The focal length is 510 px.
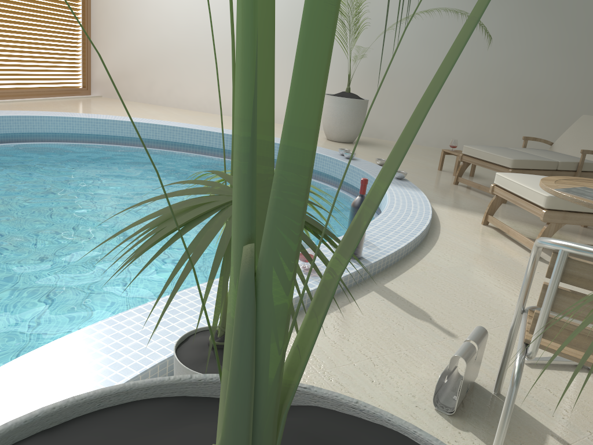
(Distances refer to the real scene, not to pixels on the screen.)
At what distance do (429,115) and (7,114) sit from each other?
588cm

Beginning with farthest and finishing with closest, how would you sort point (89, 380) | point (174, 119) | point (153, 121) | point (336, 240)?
point (174, 119) > point (153, 121) > point (89, 380) > point (336, 240)

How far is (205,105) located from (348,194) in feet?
14.5

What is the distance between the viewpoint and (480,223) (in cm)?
410

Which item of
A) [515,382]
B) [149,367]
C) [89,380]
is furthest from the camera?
[149,367]

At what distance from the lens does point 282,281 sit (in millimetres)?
280

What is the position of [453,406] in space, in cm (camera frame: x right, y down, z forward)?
(53, 62, 174)

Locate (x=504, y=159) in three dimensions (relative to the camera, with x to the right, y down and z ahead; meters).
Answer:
(1.98, -0.60, 4.88)

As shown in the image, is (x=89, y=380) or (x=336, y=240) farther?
(x=89, y=380)

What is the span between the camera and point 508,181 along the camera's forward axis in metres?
3.76

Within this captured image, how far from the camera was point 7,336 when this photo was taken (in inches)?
89.8

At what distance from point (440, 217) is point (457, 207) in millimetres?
495

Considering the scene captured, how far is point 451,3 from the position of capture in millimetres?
7637

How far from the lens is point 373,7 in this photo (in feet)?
26.0

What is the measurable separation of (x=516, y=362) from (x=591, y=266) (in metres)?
0.34

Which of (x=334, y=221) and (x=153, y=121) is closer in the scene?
(x=334, y=221)

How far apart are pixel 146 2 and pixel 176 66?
1165 millimetres

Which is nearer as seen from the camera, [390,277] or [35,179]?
[390,277]

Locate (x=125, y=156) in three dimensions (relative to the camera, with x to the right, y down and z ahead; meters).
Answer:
(-2.02, -0.78, 6.06)

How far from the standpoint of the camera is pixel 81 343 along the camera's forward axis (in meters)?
1.71

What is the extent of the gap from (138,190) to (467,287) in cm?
317

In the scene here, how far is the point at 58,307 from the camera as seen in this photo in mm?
2573

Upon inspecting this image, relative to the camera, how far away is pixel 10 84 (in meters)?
7.93
